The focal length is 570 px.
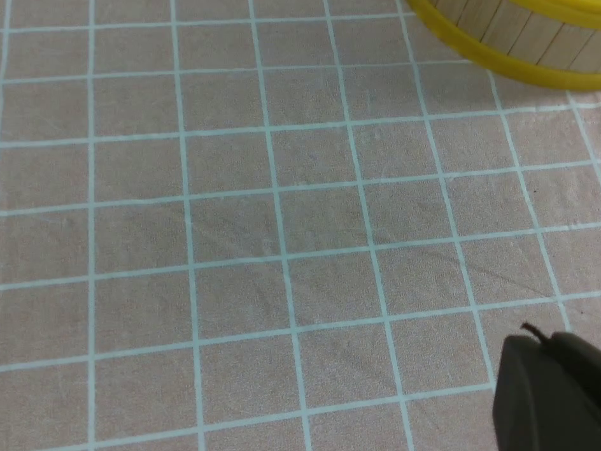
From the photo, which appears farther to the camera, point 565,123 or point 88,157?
point 565,123

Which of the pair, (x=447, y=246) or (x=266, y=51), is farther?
(x=266, y=51)

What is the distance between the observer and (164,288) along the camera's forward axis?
0.947 feet

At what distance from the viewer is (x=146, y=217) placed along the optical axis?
303 millimetres

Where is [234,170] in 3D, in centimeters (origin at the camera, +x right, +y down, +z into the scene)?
(-3.6, -3.0, 31.8)

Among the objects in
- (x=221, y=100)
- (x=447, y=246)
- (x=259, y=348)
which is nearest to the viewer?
(x=259, y=348)

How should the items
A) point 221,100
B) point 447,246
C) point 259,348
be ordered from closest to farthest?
point 259,348 → point 447,246 → point 221,100

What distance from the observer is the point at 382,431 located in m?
0.269

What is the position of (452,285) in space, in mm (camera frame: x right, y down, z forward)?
(80, 32, 300)

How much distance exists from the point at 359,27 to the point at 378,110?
0.062 meters

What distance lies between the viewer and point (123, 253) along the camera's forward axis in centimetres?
29.5

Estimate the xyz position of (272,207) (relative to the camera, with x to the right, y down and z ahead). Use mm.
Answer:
(-15, -10, 311)

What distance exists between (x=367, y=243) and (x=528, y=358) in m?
0.204

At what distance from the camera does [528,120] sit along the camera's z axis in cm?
34.5

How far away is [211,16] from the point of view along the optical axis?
359 millimetres

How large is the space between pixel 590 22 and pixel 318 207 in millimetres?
174

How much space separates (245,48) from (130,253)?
144 mm

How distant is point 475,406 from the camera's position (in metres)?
0.277

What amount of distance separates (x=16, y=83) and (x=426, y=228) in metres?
0.241

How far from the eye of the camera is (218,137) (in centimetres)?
32.5

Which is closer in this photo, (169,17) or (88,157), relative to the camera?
(88,157)

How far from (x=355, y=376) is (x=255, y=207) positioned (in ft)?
0.335

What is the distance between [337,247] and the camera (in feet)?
0.997
